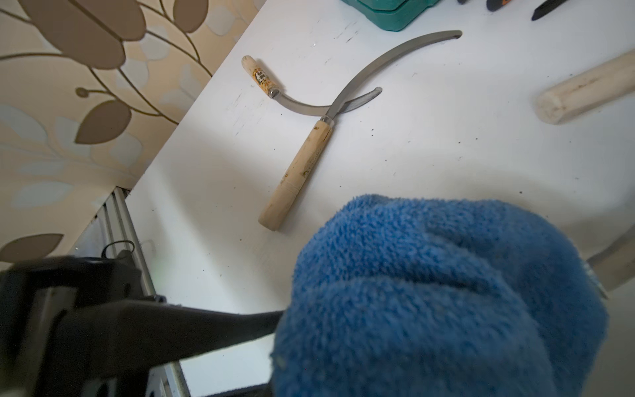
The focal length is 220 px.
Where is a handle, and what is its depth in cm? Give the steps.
Pixel: (274, 212)
Edge pixels: (266, 227), (327, 123)
Size in the image = sqrt((327 - 266)**2 + (227 - 123)**2) = 121 px
True size ~ 12.8 cm
Depth = focal length * true size / size in the image = 220 * 12.8 / 121 = 23.3 cm
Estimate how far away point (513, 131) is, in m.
0.179
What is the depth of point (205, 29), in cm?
51.3
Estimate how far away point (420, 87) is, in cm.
23.5
